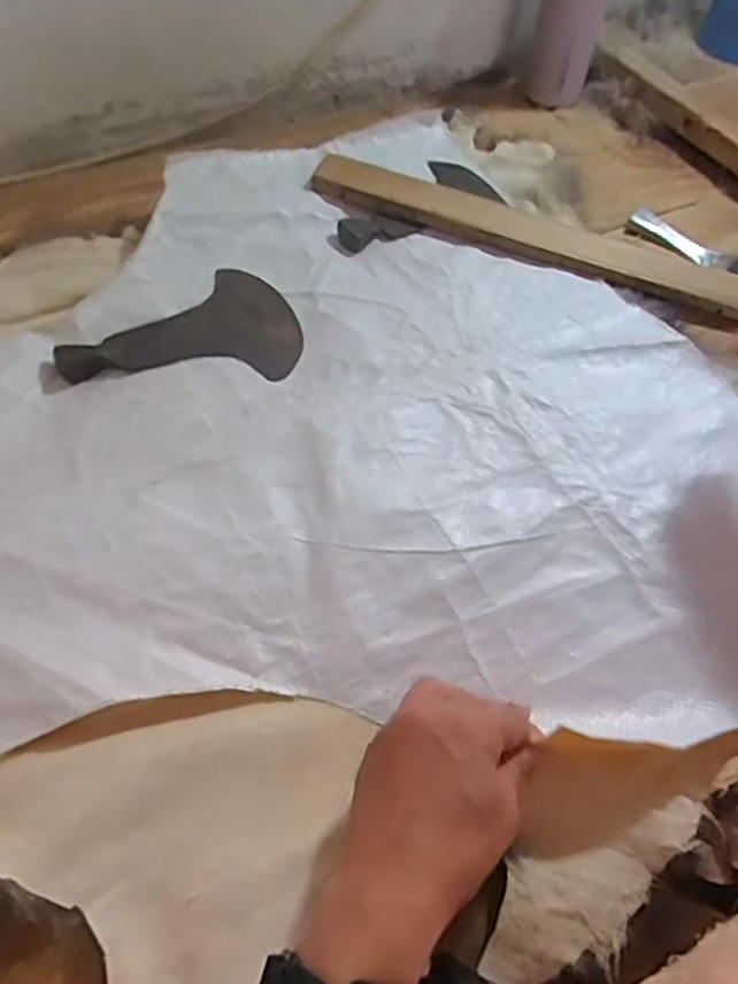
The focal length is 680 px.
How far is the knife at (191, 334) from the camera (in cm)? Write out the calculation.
Edge pixels: (54, 348), (303, 346)
Physical span across the line of sight ≈ 18.5 cm
Span in pixels = sqrt((303 - 54)^2 + (348 - 346)^2) = 249 px
Distance = focal length * physical span / span in pixels = 680 * 18.5 / 249 = 50.5 cm
